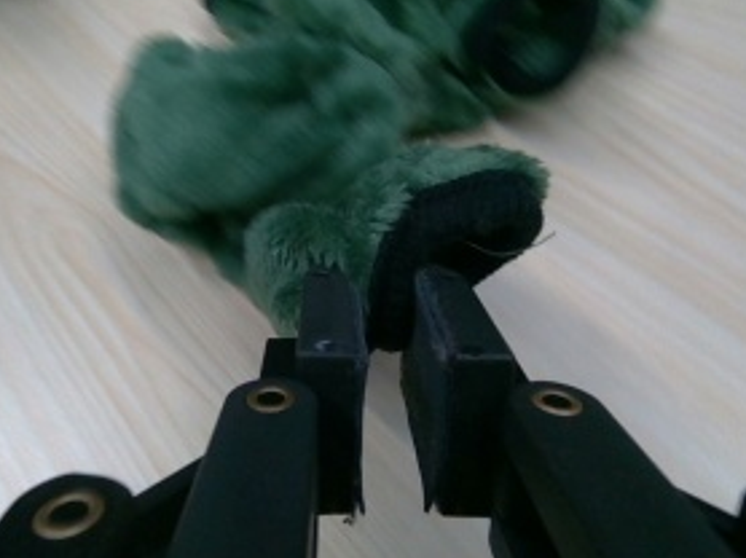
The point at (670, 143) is 0.0 cm above the tabletop.
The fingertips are 7.3 cm off the tabletop.
